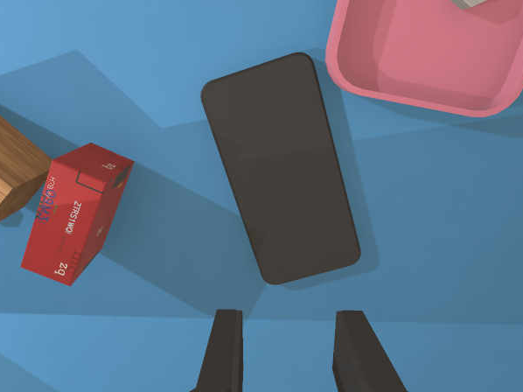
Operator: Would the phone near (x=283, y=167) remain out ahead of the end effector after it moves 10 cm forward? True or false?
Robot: True.
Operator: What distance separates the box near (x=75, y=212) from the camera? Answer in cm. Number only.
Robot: 21
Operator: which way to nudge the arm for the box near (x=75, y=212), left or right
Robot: left
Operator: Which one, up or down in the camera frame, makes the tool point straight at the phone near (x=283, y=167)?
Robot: up
